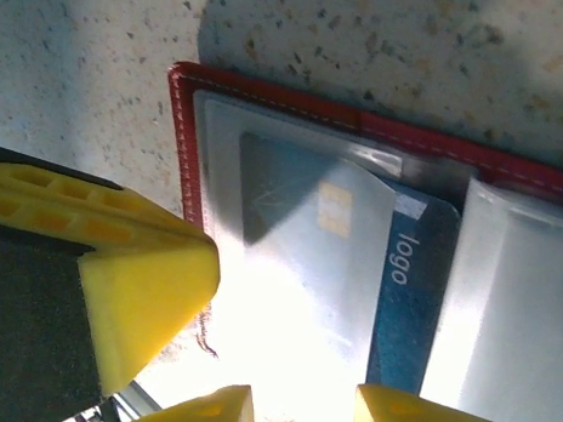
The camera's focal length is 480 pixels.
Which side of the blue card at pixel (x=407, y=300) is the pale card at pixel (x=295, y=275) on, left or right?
left
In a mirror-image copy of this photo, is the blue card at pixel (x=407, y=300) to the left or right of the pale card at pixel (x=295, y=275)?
left
